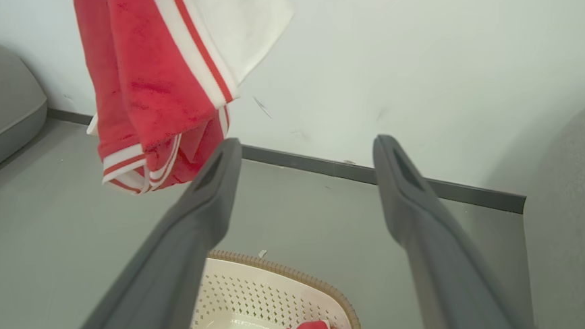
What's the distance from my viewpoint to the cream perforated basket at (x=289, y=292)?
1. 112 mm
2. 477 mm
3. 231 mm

2

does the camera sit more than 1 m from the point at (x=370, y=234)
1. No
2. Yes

1

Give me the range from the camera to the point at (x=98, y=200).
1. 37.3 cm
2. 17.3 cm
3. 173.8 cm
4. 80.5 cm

4

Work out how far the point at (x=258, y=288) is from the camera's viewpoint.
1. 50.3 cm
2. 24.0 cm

1

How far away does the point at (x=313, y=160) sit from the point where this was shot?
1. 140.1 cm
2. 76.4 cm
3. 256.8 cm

2

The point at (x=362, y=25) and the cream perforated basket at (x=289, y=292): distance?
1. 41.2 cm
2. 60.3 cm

1

